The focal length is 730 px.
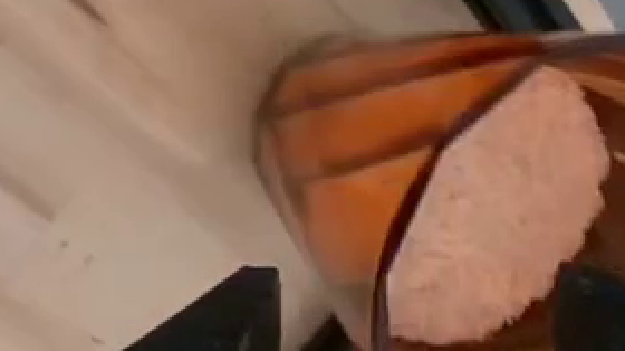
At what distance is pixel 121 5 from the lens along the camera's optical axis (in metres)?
0.199

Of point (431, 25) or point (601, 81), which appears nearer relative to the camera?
point (601, 81)

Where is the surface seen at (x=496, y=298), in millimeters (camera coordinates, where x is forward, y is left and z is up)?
(176, -46, -30)

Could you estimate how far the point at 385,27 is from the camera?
0.230 meters

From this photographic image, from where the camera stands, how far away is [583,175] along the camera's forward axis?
174mm

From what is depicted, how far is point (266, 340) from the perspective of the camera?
9.2 cm

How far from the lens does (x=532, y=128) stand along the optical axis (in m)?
0.166

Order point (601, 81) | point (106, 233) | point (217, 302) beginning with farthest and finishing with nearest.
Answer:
point (106, 233) > point (601, 81) > point (217, 302)

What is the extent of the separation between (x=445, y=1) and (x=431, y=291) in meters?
0.108

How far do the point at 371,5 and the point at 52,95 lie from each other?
9.8 centimetres

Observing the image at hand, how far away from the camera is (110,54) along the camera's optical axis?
20.2 centimetres

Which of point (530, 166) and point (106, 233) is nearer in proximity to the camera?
point (530, 166)

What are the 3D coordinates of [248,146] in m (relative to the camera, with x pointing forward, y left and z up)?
(0.223, 0.019, 0.009)

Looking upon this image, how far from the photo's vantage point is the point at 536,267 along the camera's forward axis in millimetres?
177

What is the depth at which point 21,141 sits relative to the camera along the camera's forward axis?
0.199 m

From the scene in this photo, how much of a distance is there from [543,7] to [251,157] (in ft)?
0.345

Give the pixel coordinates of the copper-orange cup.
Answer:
(367, 141)

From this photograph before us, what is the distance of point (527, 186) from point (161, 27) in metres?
0.109
